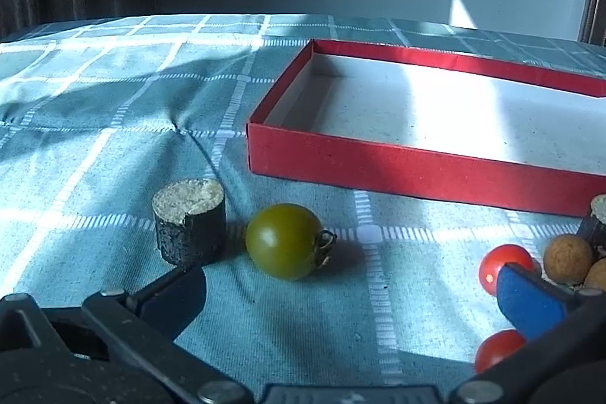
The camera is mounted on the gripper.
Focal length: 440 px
If this photo were printed on thin paper and viewed from the printed side, on which side would the shallow red box at (459,174) be: right or left?
Answer:
right
Would panning the wrist camera slightly left bring the shallow red box at (459,174) nearer the image centre?
Answer:
no
